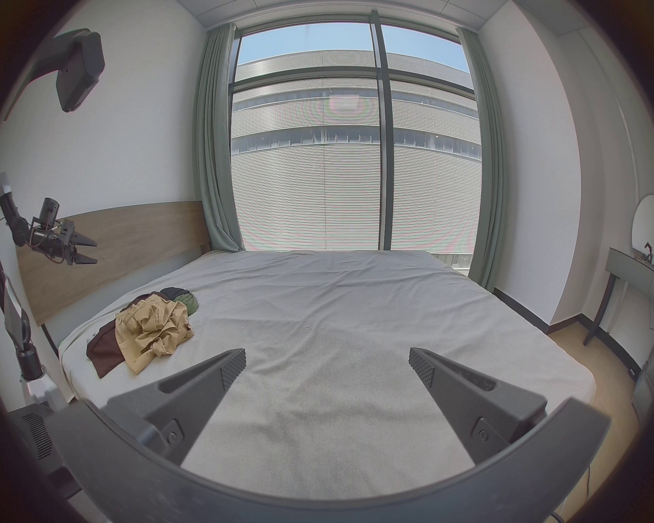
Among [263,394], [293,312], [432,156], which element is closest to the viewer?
[263,394]

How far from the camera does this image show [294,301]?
0.686 metres

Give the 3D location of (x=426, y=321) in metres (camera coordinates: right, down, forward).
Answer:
(0.337, 0.199, 0.527)

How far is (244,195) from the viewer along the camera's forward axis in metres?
1.446

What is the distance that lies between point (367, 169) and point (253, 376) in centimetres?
159.0

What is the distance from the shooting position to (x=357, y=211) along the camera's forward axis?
151.1 centimetres

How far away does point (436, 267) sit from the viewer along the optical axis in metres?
1.017

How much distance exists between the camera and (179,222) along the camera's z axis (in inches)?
43.67

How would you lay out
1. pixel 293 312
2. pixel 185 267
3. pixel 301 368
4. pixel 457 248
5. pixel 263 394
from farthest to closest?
pixel 457 248 → pixel 185 267 → pixel 293 312 → pixel 301 368 → pixel 263 394

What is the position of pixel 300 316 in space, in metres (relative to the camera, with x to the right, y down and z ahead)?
(-0.090, 0.187, 0.589)

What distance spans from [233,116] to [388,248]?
1.883m

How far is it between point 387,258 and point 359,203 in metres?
0.580

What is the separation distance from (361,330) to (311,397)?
0.259 metres

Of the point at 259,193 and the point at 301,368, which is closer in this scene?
the point at 301,368

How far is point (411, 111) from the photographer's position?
1.134 metres

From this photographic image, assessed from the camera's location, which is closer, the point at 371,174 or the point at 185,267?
the point at 185,267

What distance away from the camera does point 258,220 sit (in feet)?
4.974

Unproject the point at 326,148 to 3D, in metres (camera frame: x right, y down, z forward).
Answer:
(0.000, -0.965, 1.353)

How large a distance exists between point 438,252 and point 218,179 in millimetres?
2042

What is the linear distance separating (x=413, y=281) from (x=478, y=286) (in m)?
0.363

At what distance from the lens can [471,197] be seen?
1269mm

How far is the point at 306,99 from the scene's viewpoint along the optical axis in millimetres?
1215
